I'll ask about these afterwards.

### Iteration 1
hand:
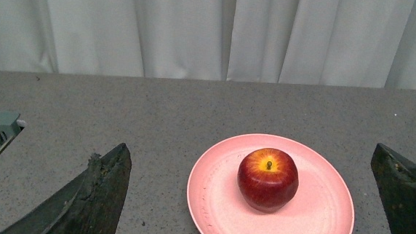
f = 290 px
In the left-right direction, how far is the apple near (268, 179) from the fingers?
It's 4.8 centimetres to the right.

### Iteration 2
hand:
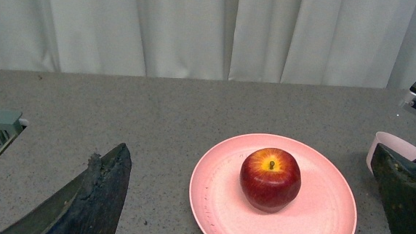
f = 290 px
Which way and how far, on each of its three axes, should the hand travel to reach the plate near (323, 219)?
Approximately 12.8 centimetres to the right, 26.7 centimetres down and 17.6 centimetres forward.

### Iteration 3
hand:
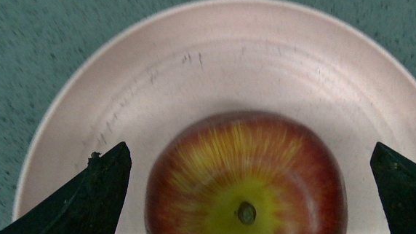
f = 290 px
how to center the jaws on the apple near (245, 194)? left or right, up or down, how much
Shift 0.2 centimetres to the left and 0.7 centimetres down.
